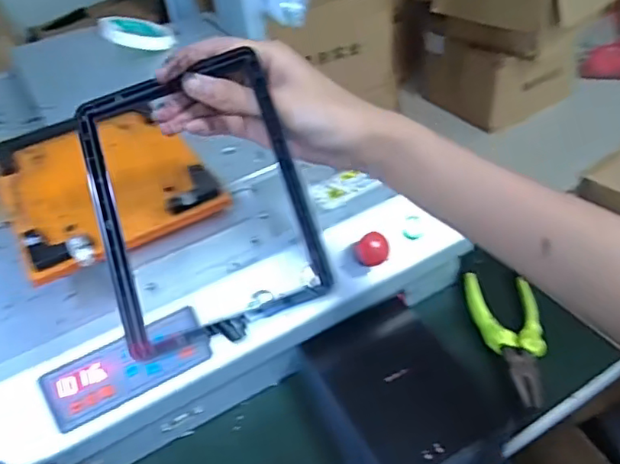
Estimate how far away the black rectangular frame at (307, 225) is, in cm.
33.3
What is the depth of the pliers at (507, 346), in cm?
50.9
